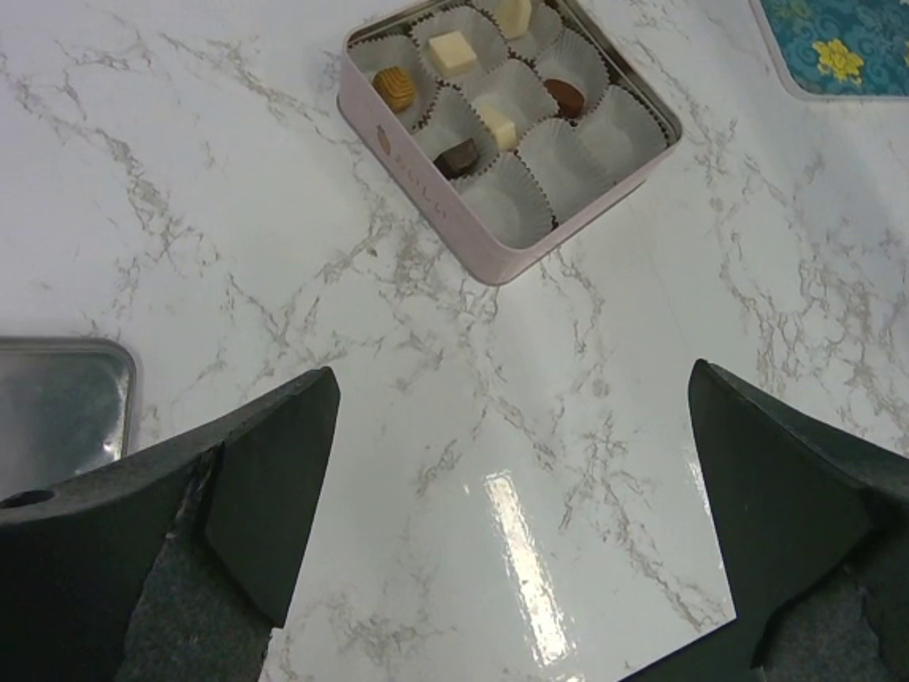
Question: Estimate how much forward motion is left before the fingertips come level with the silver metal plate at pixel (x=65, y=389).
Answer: 9.1 cm

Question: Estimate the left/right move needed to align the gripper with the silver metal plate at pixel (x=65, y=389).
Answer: Left: 23.5 cm

